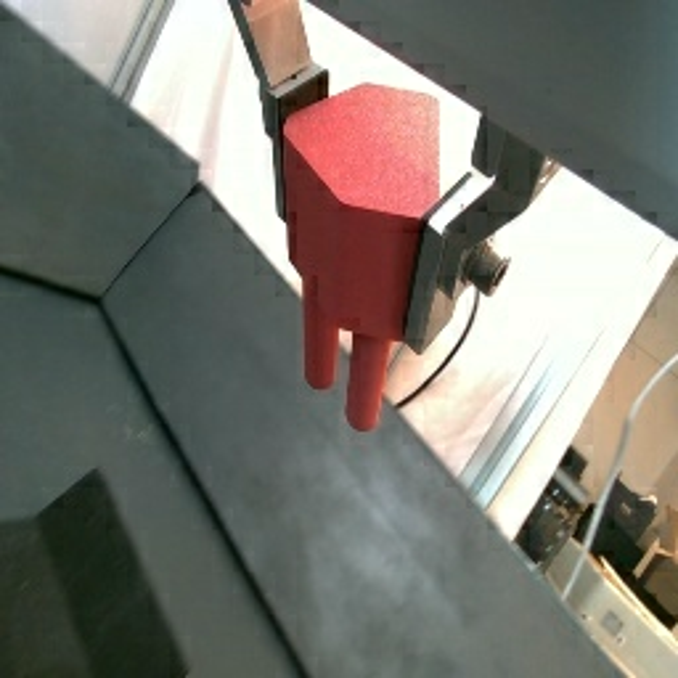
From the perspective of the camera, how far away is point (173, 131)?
82.9cm

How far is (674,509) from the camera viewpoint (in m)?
3.752

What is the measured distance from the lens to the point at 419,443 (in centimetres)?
43.9

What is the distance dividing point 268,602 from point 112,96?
49.2 cm

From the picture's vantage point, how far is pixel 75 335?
1.427ft

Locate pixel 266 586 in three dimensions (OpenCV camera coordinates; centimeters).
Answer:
(-5.5, 15.6, 35.0)

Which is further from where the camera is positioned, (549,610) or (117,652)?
(549,610)

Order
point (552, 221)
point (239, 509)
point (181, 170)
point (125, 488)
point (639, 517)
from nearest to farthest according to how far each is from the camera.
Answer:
point (125, 488) → point (239, 509) → point (552, 221) → point (181, 170) → point (639, 517)

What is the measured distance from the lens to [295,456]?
1.361 feet

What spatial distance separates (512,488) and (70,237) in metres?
0.550

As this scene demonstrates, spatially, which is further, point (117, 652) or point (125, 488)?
point (125, 488)

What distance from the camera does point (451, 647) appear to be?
0.340m

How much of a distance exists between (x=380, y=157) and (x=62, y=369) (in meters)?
0.368

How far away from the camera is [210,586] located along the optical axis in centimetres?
32.6

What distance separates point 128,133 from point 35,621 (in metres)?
0.465

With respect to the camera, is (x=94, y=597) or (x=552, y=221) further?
(x=552, y=221)

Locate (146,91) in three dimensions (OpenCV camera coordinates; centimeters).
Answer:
(-39.3, -40.1, 87.7)

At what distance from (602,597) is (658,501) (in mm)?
3835

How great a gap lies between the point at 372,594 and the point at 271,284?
0.306 m

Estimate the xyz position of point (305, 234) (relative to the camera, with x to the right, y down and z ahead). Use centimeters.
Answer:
(-0.9, -2.8, 14.6)

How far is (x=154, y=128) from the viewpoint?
0.578 metres

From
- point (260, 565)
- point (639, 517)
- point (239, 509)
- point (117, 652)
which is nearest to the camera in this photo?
point (117, 652)

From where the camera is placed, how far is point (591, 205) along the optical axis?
491 mm
